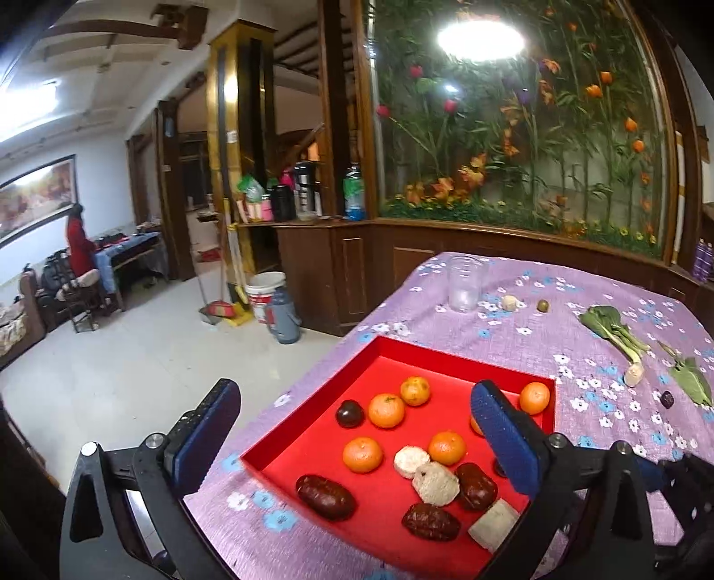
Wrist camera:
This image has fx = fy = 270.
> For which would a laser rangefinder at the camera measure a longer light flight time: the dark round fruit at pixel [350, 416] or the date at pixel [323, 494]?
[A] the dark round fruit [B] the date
A
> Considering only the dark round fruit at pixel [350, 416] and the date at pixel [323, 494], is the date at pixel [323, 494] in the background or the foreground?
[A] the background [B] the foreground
B
